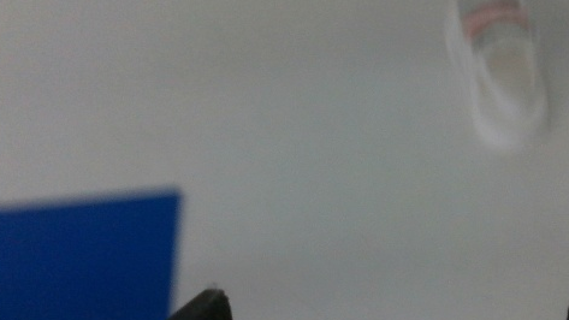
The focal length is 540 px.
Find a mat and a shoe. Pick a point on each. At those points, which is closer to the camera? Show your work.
Mat: at (78, 266), depth ≈ 37.2 cm
Shoe: at (499, 73), depth ≈ 33.8 cm
Comparison: 33.8 < 37.2
Closer: shoe
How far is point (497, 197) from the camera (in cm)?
34.8
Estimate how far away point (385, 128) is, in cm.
38.0
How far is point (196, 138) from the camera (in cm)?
40.0
